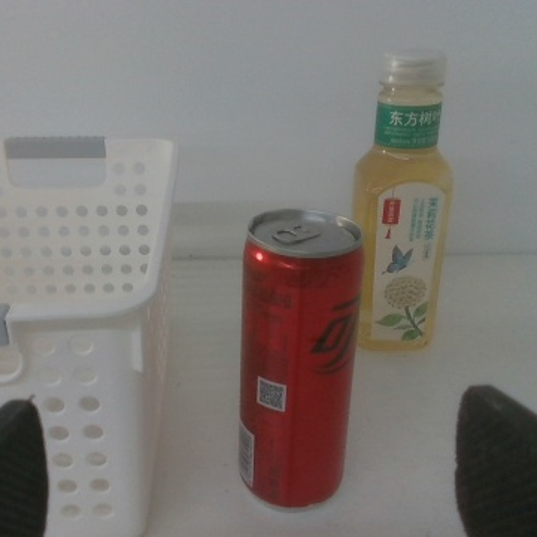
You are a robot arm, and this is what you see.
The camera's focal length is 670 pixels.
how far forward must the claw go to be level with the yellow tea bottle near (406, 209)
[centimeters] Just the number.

31.4

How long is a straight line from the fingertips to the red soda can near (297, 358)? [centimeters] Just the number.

18.8

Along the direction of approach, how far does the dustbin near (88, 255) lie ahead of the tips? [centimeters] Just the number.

39.5

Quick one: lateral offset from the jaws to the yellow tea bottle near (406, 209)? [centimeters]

right by 10.9

